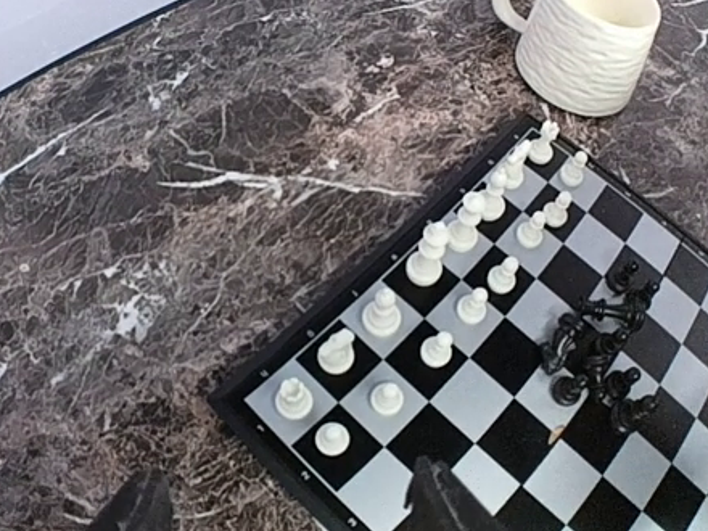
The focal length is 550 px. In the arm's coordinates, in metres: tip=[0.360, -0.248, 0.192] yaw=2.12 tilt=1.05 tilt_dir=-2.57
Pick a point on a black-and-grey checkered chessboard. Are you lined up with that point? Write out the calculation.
Black-and-grey checkered chessboard: pixel (604, 506)
Going straight down, the gripper lands at: (304, 528)
Error right in the picture: about 0.150 m
Error up in the picture: about -0.008 m (measured parallel to the ground, though from here the point appears above the landing spot)
Picture right, in the arm's axes = (cos(yaw), sin(yaw)) = (cos(2.12), sin(2.12)) = (-0.522, 0.853)
Picture up, in the arm's axes = (-sin(yaw), cos(yaw)) = (-0.853, -0.522)
Move = error right * picture right + error up * picture up = 0.150 * (-0.522, 0.853) + (-0.008) * (-0.853, -0.522) = (-0.071, 0.132) m
Goal = tip + move = (0.360, -0.248) + (-0.071, 0.132) = (0.289, -0.116) m
Distance to move = sqrt((-0.071)^2 + 0.132^2) = 0.150 m
Lined up (within 0.02 m)? 0.150 >= 0.02, so no
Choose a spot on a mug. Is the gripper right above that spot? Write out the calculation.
Mug: pixel (589, 26)
Going straight down, the gripper lands at: (304, 528)
Error right in the picture: about 0.201 m
Error up in the picture: about 0.266 m
Picture right, in the arm's axes = (cos(yaw), sin(yaw)) = (cos(2.12), sin(2.12)) = (-0.522, 0.853)
Picture up, in the arm's axes = (-sin(yaw), cos(yaw)) = (-0.853, -0.522)
Move = error right * picture right + error up * picture up = 0.201 * (-0.522, 0.853) + 0.266 * (-0.853, -0.522) = (-0.332, 0.033) m
Goal = tip + move = (0.360, -0.248) + (-0.332, 0.033) = (0.028, -0.215) m
Distance to move = sqrt((-0.332)^2 + 0.033^2) = 0.334 m
Lined up (within 0.02 m)? 0.334 >= 0.02, so no
